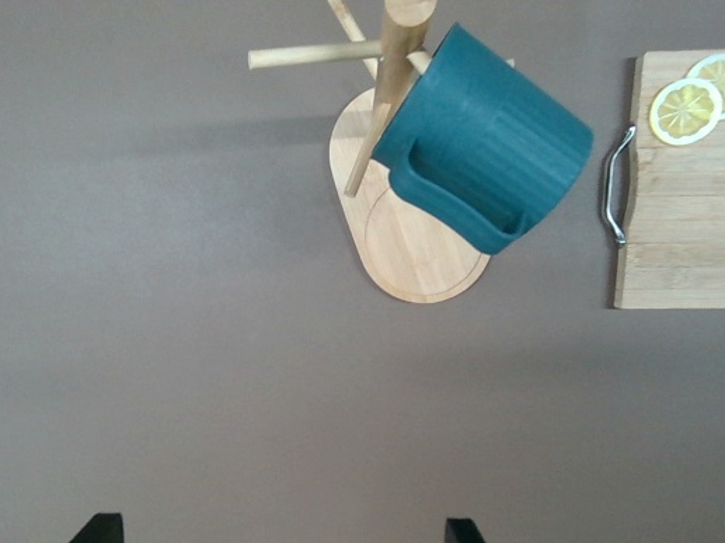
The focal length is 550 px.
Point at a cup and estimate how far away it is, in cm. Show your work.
Pixel: (478, 148)
Edges: (408, 94), (553, 207)
Apparent size = sqrt((553 - 408)^2 + (207 - 94)^2) = 184 px
Physical size: about 8.9 cm
Distance = focal length * physical size / apparent size = 550 * 8.9 / 184 = 26.6 cm
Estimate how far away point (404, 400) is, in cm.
59.6
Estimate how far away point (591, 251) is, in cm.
55.0
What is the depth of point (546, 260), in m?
0.555
